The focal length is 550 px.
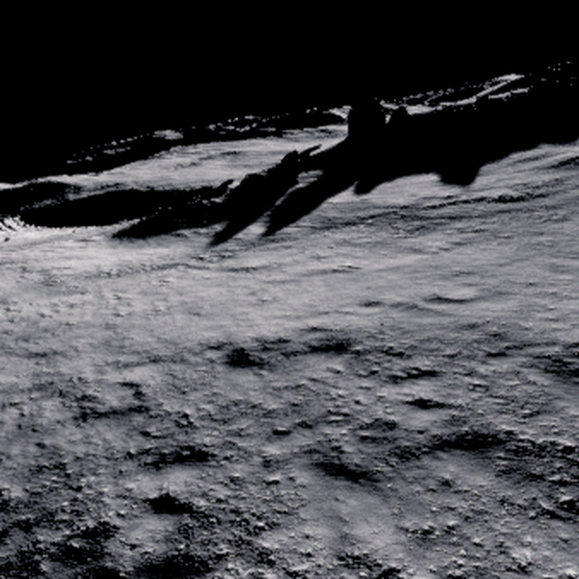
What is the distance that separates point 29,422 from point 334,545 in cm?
650

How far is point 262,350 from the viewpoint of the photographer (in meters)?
11.5

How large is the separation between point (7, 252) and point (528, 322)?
87.6 feet

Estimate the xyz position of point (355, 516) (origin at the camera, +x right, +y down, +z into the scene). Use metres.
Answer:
(0.78, 2.72, 6.41)

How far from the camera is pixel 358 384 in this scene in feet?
30.8

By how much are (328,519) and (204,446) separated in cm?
260

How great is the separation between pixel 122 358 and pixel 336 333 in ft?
15.8

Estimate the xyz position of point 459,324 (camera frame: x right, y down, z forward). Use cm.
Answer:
(343, 75, 1112)

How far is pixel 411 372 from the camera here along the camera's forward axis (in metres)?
9.52

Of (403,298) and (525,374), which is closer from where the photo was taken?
(525,374)

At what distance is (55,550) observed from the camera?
6559 millimetres

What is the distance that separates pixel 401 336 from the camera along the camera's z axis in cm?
1110

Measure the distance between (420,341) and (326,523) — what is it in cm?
512

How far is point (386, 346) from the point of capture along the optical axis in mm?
10722

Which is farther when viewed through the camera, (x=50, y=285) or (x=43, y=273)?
(x=43, y=273)

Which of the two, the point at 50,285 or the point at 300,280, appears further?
the point at 50,285

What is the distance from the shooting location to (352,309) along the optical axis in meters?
13.2

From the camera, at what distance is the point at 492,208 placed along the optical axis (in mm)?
21450

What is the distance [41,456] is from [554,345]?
28.9 ft

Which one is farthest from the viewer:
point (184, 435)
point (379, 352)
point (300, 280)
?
point (300, 280)

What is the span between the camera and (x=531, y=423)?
24.7 ft

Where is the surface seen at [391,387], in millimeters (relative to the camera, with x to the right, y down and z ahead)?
(1688, 1671, 9104)

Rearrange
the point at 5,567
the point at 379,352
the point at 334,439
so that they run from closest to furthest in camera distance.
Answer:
the point at 5,567 → the point at 334,439 → the point at 379,352
